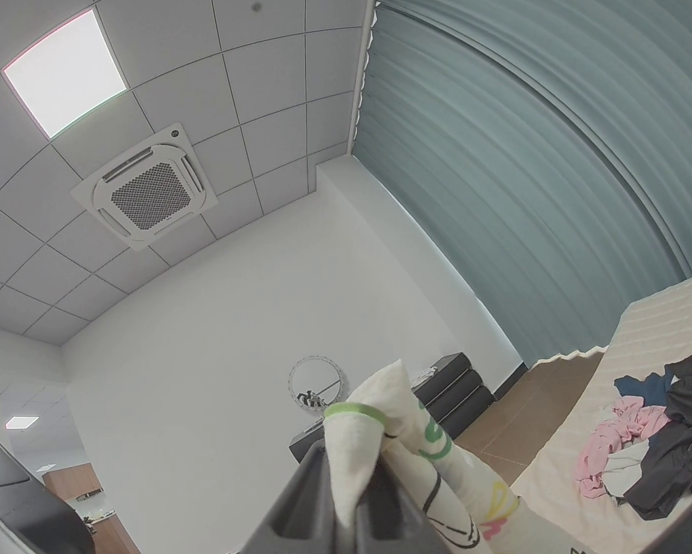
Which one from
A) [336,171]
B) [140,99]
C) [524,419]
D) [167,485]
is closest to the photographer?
[140,99]

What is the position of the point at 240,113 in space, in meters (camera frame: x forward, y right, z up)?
(1.738, -0.796, 1.271)

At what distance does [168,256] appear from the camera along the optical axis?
2.37 metres

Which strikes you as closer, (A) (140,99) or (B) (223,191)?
(A) (140,99)

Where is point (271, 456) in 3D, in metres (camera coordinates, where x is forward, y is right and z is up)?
(1.872, -0.643, -1.550)

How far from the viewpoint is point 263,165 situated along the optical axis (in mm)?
2314

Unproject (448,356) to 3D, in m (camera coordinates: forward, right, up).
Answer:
(2.233, 0.963, -0.723)

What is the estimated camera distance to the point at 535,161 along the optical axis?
127.2 centimetres

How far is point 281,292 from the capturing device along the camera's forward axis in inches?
99.47

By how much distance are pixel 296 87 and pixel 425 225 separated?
1.67 m

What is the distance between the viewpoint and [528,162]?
1.31 meters

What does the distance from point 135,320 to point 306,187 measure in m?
2.43

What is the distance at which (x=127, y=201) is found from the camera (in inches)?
62.71

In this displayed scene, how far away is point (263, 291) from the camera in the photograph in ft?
8.23

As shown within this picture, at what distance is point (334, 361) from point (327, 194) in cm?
181.1

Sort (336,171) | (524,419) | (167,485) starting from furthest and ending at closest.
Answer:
(336,171)
(167,485)
(524,419)

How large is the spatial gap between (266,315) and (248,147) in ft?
5.07

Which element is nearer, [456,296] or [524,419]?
[524,419]

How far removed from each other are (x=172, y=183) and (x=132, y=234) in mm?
592

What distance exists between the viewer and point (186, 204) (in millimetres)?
2039

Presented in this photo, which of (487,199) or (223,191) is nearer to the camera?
(487,199)

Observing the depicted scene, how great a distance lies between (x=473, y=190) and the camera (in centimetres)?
179.0

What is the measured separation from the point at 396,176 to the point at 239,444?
288.9cm
